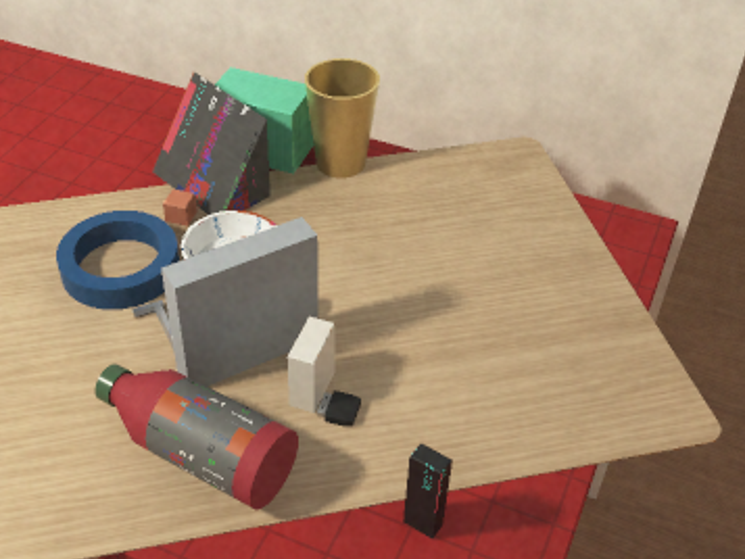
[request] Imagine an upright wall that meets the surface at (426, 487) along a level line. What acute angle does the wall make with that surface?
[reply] 0 deg.
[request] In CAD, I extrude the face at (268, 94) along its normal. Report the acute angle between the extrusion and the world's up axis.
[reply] 0 deg.
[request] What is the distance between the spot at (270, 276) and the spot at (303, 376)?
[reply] 0.080 metres.
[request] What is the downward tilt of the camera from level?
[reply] 43 deg.
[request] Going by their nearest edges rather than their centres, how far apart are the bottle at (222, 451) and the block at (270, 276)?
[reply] 0.013 metres.
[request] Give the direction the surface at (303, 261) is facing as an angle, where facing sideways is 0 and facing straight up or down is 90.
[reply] 0 deg.
